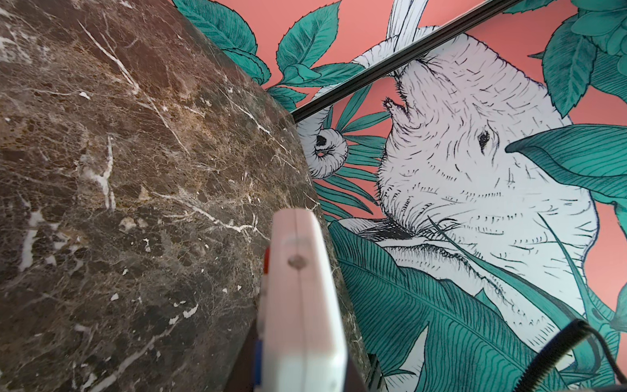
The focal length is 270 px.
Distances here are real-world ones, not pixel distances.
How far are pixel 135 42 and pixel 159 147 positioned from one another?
13.8 centimetres

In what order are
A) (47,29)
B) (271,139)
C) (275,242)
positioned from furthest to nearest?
(271,139) > (47,29) > (275,242)

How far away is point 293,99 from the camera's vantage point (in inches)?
34.72

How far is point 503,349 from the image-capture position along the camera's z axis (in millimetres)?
708

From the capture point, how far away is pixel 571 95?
0.704 metres

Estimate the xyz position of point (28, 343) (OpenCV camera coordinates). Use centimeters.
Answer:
(-17.3, 8.4, 15.7)

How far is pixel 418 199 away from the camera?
2.640 feet

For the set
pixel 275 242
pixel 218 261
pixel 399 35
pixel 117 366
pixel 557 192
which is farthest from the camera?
pixel 399 35

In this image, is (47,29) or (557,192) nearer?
(47,29)

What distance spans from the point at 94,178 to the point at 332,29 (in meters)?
0.639

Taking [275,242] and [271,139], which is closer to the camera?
[275,242]

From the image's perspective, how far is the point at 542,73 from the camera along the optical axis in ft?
2.393

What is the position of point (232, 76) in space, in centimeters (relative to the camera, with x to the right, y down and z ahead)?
(-17.6, -24.2, 55.5)

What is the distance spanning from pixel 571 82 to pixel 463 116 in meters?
0.235

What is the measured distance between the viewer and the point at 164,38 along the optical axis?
0.377 meters

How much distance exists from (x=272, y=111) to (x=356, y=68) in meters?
0.319

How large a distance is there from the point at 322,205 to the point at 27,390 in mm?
781

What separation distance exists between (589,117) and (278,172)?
2.443ft

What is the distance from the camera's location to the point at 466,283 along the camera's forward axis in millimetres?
744

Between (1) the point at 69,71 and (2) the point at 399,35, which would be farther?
(2) the point at 399,35

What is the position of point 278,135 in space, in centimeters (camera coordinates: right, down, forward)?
(-9.5, -14.9, 69.7)

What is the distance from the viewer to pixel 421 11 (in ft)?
2.389

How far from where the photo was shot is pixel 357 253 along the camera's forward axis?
84.8 cm
